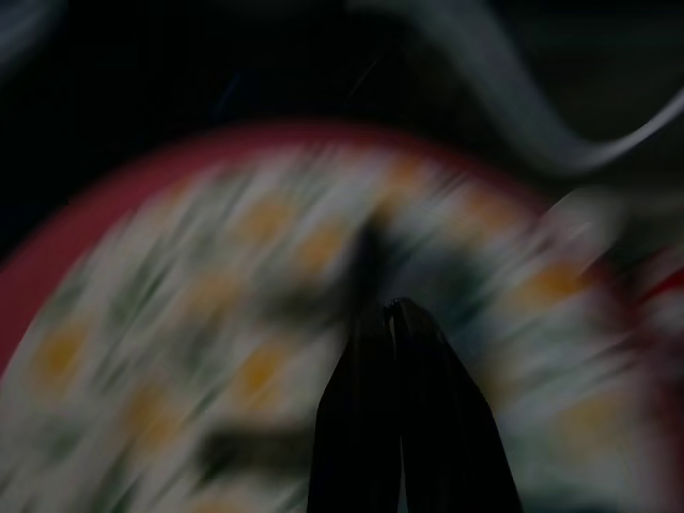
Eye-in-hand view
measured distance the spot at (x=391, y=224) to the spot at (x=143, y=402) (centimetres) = 10
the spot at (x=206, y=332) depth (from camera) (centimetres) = 14
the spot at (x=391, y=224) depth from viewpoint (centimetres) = 15
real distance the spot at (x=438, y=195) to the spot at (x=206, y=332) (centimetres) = 10
